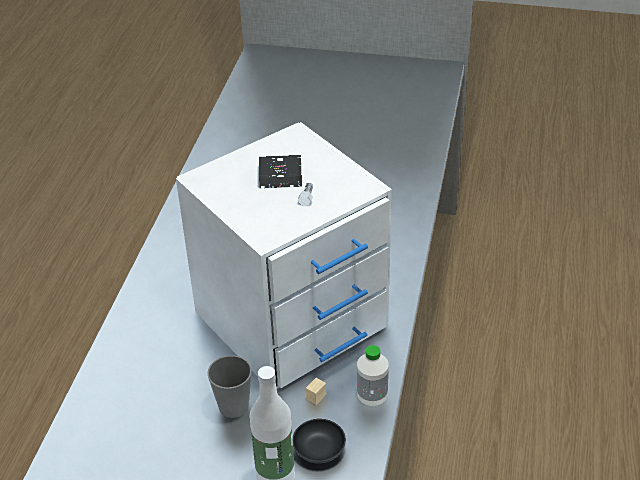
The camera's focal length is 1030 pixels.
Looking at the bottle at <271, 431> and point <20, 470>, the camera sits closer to the bottle at <271, 431>.
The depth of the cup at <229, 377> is 7.0 ft.
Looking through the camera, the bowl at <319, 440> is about 6.8 ft away.
